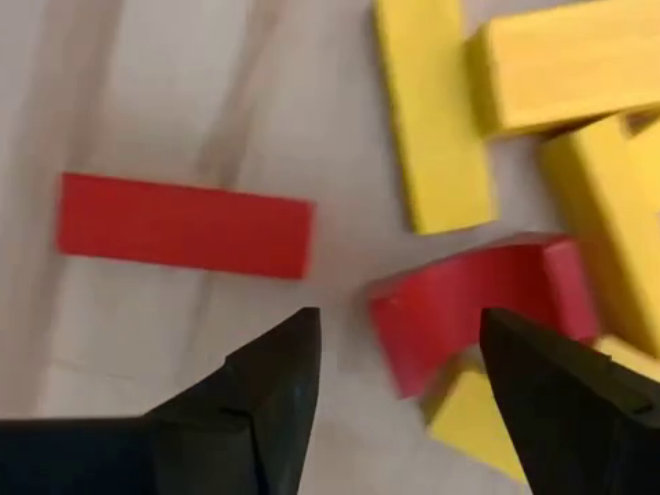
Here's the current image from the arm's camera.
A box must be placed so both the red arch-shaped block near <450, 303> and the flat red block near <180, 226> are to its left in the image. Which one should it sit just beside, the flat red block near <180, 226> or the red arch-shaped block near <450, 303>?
the red arch-shaped block
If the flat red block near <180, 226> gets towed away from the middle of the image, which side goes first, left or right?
left
